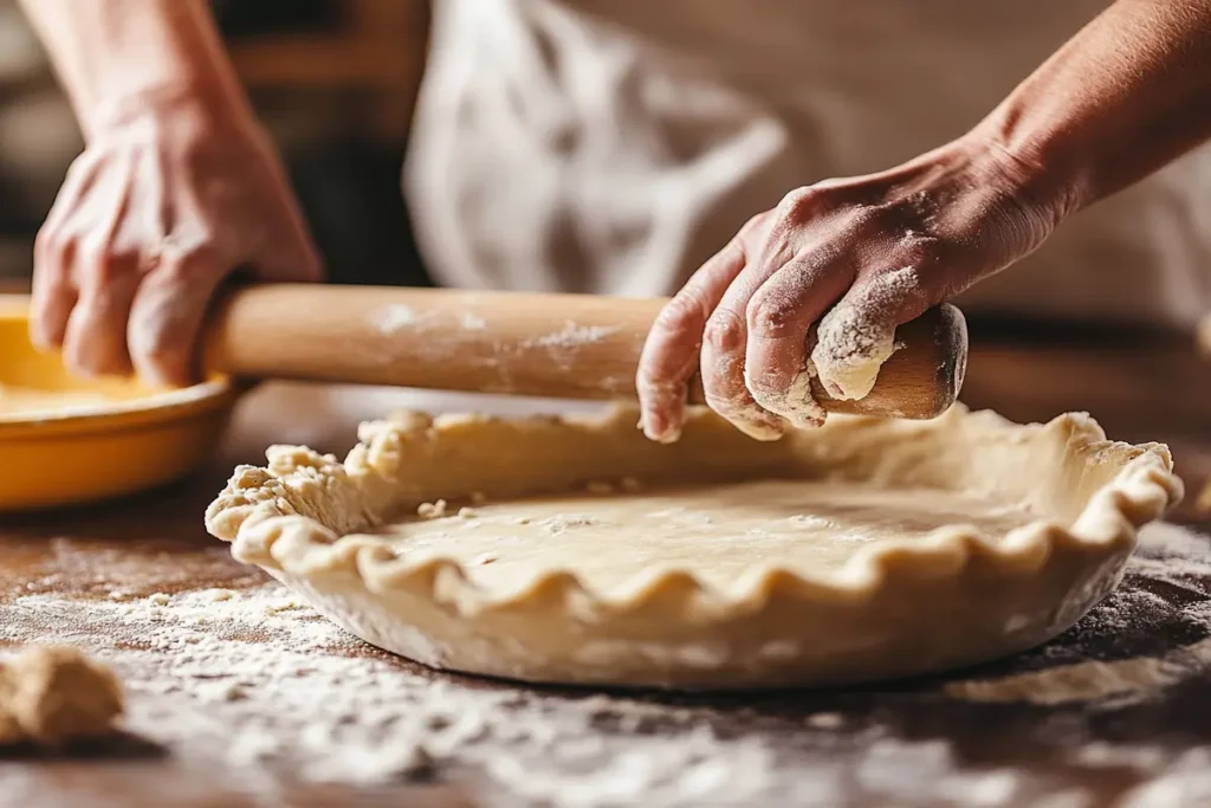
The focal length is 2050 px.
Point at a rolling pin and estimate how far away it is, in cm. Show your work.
Location: (518, 346)
Opposite edges: (209, 327), (960, 369)
Span in the image = √((960 − 209)² + (369 − 327)²) = 752 px
True span ≈ 22.0 cm
Depth = focal length × true span ÷ span in the image = 2050 × 22.0 ÷ 752 = 60.0 cm
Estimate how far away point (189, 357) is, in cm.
66.4
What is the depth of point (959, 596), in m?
0.44
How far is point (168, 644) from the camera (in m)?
0.50
